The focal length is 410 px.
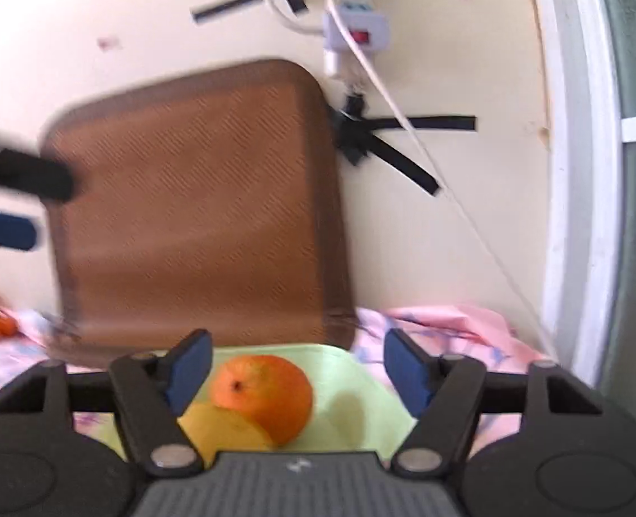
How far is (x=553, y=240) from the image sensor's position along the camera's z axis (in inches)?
17.94

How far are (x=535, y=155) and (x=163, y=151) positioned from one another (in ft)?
1.477

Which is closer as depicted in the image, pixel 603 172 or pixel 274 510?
pixel 274 510

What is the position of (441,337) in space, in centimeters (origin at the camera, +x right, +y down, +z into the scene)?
(13.9, 8.9, 44.5)

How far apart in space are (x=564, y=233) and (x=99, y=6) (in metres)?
0.668

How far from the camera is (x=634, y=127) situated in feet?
0.976

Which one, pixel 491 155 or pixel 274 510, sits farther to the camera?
pixel 491 155

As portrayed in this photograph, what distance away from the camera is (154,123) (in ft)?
1.453

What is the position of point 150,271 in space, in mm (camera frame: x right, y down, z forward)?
(-200, 17, 471)

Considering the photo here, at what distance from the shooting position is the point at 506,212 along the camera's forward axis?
1.532 feet

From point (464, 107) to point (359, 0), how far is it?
173 mm

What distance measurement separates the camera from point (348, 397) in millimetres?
296

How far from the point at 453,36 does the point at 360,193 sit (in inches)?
8.96

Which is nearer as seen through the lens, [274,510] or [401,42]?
[274,510]

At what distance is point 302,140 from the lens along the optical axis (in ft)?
1.440

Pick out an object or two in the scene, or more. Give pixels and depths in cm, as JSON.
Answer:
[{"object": "pink cloth", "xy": [445, 327], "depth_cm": 44.8}, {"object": "pale green tray", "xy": [350, 372], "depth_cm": 30.5}, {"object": "yellow fruit", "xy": [221, 431], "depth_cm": 19.6}]

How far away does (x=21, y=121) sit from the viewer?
463 millimetres

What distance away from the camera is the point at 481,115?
1.474ft
